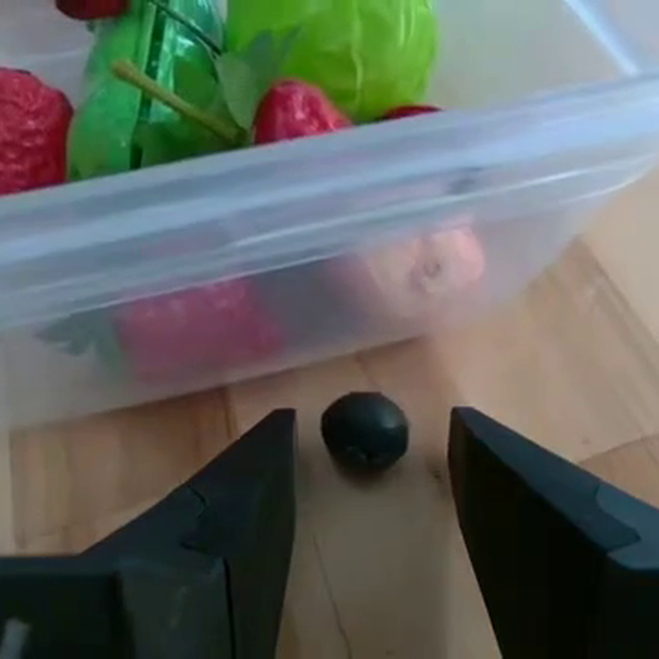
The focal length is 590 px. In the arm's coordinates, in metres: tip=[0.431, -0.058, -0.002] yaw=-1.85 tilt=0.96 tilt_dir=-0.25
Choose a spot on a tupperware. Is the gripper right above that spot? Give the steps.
Tupperware: pixel (496, 136)
Spot straight below the gripper: (381, 432)
Error right in the image: about 0.012 m
Error up in the image: about 0.011 m
Image right, in the arm's axes = (cos(yaw), sin(yaw)) = (cos(-1.85), sin(-1.85)) = (-0.276, -0.961)
Image up, in the arm's axes = (-sin(yaw), cos(yaw)) = (0.961, -0.276)
Move = error right * image right + error up * image up = 0.012 * (-0.276, -0.961) + 0.011 * (0.961, -0.276) = (0.007, -0.015) m
Goal = tip + move = (0.431, -0.058) + (0.007, -0.015) = (0.438, -0.073) m
Distance to move = sqrt(0.007^2 + (-0.015)^2) = 0.017 m
Lined up (within 0.02 m)? 0.017 < 0.02, so yes
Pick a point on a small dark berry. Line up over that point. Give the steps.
Small dark berry: pixel (365, 434)
Spot straight below the gripper: (381, 432)
Error right in the image: about -0.003 m
Error up in the image: about -0.002 m
Image right, in the arm's axes = (cos(yaw), sin(yaw)) = (cos(-1.85), sin(-1.85)) = (-0.276, -0.961)
Image up, in the arm's axes = (-sin(yaw), cos(yaw)) = (0.961, -0.276)
Move = error right * image right + error up * image up = -0.003 * (-0.276, -0.961) + (-0.002) * (0.961, -0.276) = (-0.001, 0.003) m
Goal = tip + move = (0.431, -0.058) + (-0.001, 0.003) = (0.430, -0.055) m
Distance to move = sqrt((-0.001)^2 + 0.003^2) = 0.003 m
Lined up already (within 0.02 m)? 0.003 < 0.02, so yes
